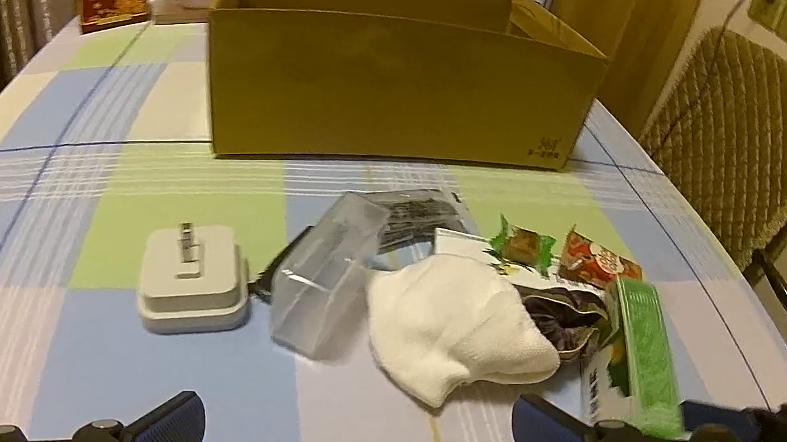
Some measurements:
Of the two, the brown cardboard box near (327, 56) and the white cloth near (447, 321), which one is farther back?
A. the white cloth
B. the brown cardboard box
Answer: B.
